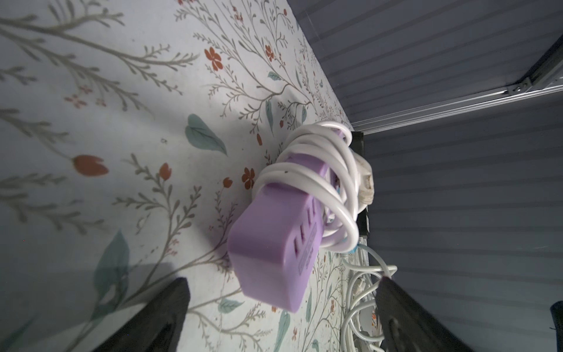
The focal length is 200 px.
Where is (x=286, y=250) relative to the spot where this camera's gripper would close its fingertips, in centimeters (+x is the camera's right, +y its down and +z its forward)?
(0.2, -2.0, -0.8)

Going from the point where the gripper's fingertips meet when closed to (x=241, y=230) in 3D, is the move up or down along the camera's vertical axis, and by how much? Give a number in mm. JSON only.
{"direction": "up", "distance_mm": 26}

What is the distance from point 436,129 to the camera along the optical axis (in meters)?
0.625

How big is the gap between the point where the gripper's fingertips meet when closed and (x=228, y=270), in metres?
0.043

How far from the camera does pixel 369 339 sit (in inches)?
13.54

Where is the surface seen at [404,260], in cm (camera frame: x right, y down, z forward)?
(38.5, 24.8, 61.6)

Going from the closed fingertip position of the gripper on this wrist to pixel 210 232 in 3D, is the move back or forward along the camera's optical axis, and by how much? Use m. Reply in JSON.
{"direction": "forward", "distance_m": 0.019}

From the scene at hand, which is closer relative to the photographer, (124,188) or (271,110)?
(124,188)

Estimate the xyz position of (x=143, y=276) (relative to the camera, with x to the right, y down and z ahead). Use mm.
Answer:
(-58, 39, 82)

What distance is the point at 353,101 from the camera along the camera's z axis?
58.8 cm

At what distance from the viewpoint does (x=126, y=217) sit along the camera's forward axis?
0.079 meters

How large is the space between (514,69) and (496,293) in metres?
0.526

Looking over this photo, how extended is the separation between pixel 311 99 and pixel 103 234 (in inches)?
11.36

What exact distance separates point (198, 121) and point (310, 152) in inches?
2.98

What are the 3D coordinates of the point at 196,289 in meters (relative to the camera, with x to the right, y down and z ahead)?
(-0.044, 0.055, 0.103)

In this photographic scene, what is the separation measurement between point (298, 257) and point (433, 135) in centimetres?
72.7

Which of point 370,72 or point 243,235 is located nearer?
point 243,235

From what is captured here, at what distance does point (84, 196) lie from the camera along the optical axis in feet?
0.227

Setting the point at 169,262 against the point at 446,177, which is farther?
the point at 446,177

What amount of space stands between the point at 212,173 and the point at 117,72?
6.1cm

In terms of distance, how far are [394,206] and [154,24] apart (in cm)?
72.3

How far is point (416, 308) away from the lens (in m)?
0.071

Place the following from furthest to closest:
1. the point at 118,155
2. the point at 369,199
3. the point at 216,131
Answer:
the point at 369,199, the point at 216,131, the point at 118,155

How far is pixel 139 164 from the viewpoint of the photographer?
85mm

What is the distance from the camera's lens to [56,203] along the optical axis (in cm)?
6.3

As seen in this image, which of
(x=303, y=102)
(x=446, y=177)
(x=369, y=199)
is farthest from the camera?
(x=446, y=177)

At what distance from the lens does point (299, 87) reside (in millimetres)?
265
